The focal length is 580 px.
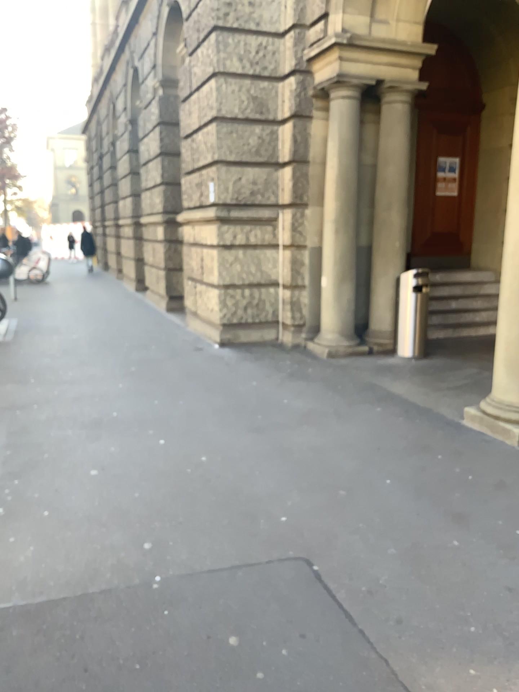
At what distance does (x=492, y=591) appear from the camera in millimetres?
2506

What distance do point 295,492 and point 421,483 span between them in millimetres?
778

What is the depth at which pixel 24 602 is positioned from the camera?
7.82ft

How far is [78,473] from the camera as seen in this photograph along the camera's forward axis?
3.61m

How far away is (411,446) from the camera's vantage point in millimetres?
4082

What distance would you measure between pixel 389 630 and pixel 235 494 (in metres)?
1.29

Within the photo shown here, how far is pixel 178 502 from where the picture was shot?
3258mm

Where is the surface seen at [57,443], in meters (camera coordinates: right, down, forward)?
(-1.41, 0.74, 4.08)

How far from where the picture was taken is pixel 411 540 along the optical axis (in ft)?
9.51

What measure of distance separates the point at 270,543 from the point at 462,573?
896 mm

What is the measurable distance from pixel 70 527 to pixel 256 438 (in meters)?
1.61

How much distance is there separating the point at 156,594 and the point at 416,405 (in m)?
3.07

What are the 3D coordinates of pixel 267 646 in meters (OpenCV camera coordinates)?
(0.03, 1.15, 2.17)

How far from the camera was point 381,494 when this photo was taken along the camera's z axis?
3.38 m

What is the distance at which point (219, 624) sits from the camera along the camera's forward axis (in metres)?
2.27

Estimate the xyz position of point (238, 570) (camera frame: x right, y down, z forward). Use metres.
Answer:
(-0.09, 1.05, 2.64)

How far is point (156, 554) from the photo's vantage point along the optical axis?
9.04 feet
